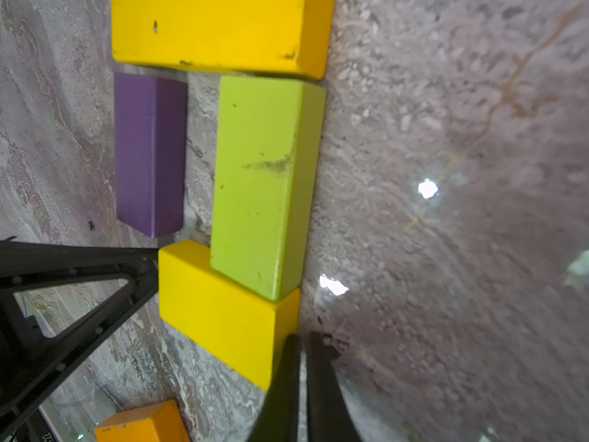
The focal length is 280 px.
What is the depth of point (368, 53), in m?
0.08
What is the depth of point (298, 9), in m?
0.07
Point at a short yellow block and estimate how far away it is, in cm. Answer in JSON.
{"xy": [235, 8], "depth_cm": 7.8}
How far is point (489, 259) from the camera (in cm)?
6.7
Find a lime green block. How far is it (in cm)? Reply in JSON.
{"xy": [271, 110], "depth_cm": 7.7}
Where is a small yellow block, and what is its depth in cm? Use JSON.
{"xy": [238, 324], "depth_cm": 9.4}
